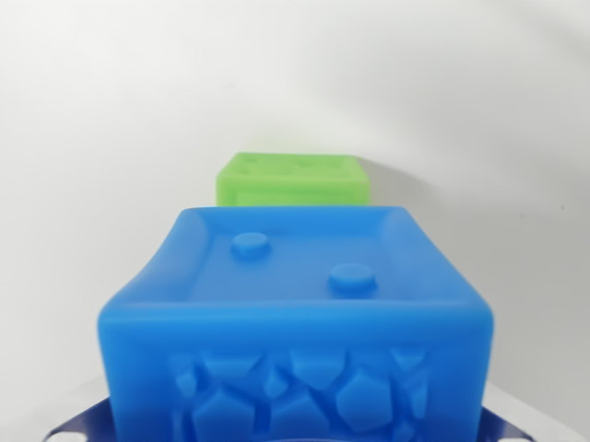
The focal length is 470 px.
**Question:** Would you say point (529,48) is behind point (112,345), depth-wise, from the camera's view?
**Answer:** yep

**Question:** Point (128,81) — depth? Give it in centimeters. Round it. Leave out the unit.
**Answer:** 20

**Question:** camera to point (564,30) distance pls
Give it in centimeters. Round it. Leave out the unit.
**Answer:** 19

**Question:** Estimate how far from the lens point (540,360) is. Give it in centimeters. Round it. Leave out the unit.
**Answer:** 24

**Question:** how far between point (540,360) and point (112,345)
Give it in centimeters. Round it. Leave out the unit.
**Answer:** 23

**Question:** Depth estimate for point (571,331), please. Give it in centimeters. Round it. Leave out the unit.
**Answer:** 23

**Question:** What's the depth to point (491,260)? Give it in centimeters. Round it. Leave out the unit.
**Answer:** 22

